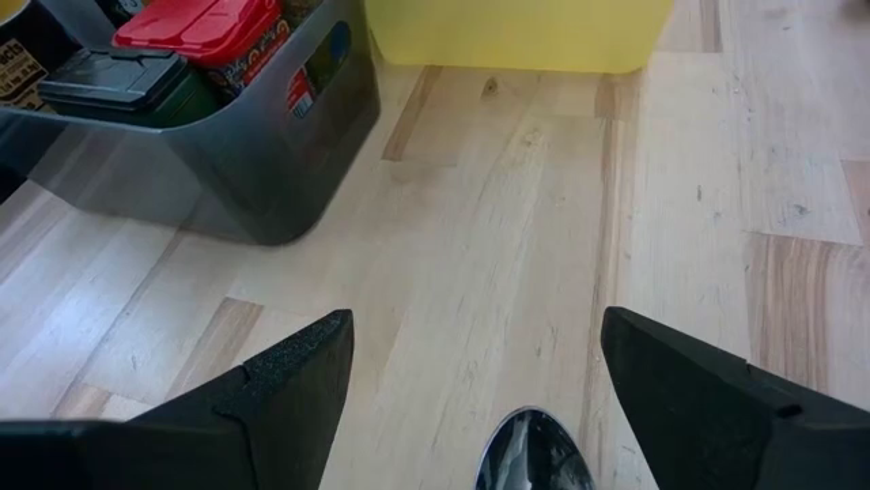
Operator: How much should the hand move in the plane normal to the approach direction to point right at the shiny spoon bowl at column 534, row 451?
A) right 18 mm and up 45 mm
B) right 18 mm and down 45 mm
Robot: B)
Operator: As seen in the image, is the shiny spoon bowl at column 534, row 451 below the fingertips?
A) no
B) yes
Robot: B)
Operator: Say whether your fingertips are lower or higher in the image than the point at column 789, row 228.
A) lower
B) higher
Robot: A)
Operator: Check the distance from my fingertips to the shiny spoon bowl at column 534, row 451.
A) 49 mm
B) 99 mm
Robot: A)
